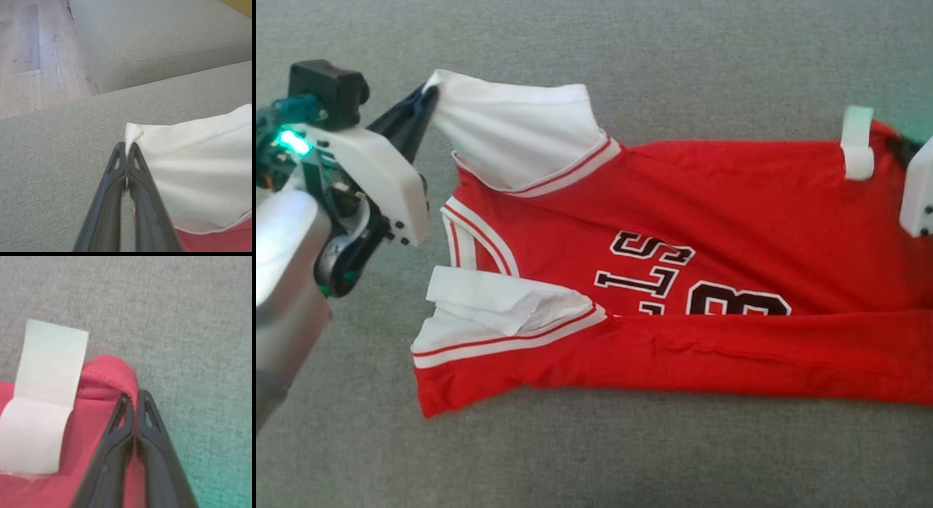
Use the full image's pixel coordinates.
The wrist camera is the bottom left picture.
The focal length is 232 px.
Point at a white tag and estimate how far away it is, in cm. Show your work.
Pixel: (42, 399)
Opposite edges: (21, 474), (57, 325)
Span in pixels = sqrt((57 - 21)**2 + (474 - 325)**2) = 153 px
Physical span ~ 6.3 cm
Distance from the camera = focal length * physical span / span in pixels = 232 * 6.3 / 153 = 9.6 cm
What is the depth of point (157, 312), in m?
0.125
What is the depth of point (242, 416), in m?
0.106
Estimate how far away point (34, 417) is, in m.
0.094
